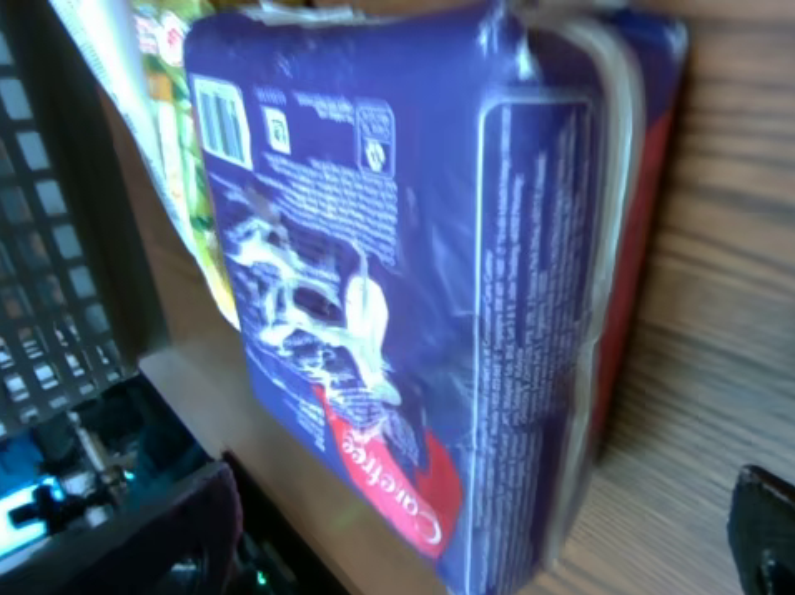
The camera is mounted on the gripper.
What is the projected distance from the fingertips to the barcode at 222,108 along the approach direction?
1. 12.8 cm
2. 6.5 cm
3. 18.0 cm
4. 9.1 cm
2
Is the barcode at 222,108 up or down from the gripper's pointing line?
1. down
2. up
2
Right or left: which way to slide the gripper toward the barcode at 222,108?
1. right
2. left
2
